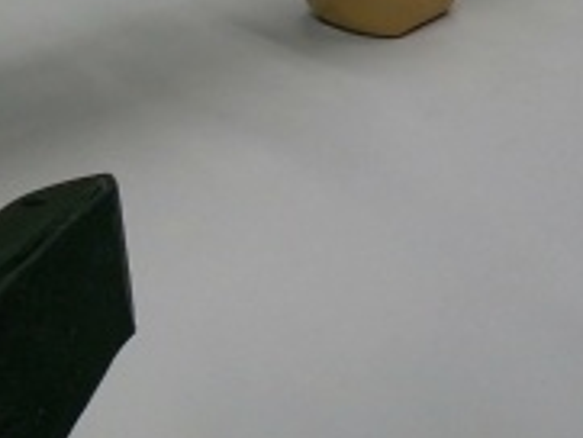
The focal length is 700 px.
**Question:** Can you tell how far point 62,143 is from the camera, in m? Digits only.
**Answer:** 0.315

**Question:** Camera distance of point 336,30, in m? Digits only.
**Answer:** 0.368

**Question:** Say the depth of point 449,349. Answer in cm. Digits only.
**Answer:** 18.8

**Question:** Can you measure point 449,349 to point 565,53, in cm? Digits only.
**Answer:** 18.7

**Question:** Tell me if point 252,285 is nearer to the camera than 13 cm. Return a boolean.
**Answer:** false

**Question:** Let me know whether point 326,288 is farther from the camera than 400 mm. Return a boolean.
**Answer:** false

